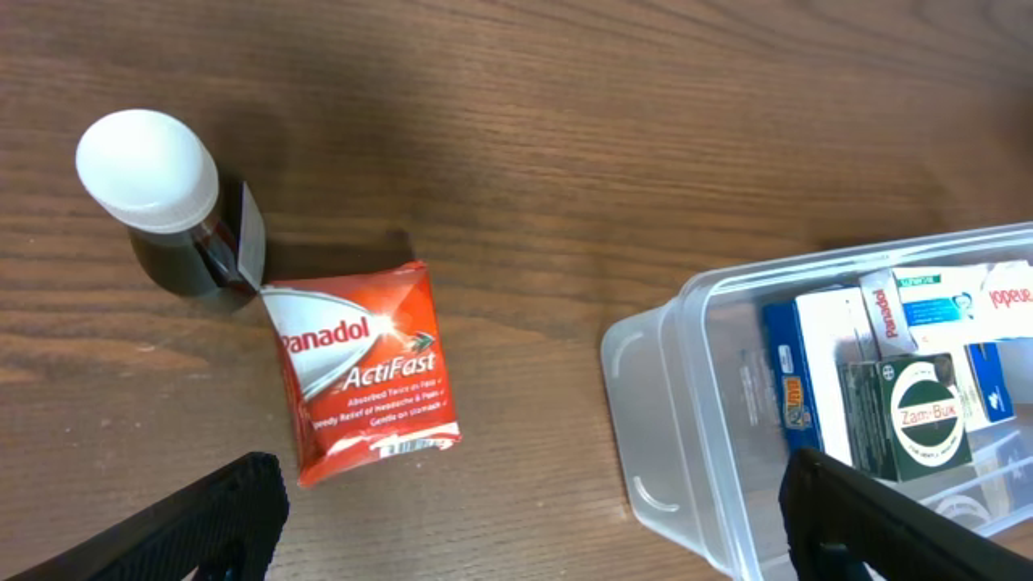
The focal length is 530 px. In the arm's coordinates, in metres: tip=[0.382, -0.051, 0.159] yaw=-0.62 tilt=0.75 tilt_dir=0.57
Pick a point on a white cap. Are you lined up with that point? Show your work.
White cap: at (149, 183)
Spot straight below the gripper: (412, 441)
Gap right in the picture ≈ -0.082 m
Gap up in the picture ≈ 0.069 m
Picture right, in the arm's axes = (cos(yaw), sin(yaw)) = (cos(-0.62), sin(-0.62)) = (0.814, -0.581)
Picture up, in the arm's axes = (-sin(yaw), cos(yaw)) = (0.581, 0.814)
Move = gap right * picture right + gap up * picture up = -0.082 * (0.814, -0.581) + 0.069 * (0.581, 0.814) = (-0.027, 0.104) m
Goal = tip + move = (0.382, -0.051) + (-0.027, 0.104) = (0.355, 0.053) m
Length of the move = sqrt((-0.027)^2 + 0.104^2) = 0.107 m
Lined up (within 0.02 m)? 0.107 >= 0.02, so no
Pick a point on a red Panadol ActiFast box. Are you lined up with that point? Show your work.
Red Panadol ActiFast box: at (359, 375)
Spot straight below the gripper: (412, 441)
Gap right in the picture ≈ -0.023 m
Gap up in the picture ≈ 0.025 m
Picture right, in the arm's axes = (cos(yaw), sin(yaw)) = (cos(-0.62), sin(-0.62)) = (0.814, -0.581)
Picture up, in the arm's axes = (-sin(yaw), cos(yaw)) = (0.581, 0.814)
Move = gap right * picture right + gap up * picture up = -0.023 * (0.814, -0.581) + 0.025 * (0.581, 0.814) = (-0.004, 0.034) m
Goal = tip + move = (0.382, -0.051) + (-0.004, 0.034) = (0.378, -0.017) m
Length of the move = sqrt((-0.004)^2 + 0.034^2) = 0.034 m
Lined up (within 0.02 m)? 0.034 >= 0.02, so no
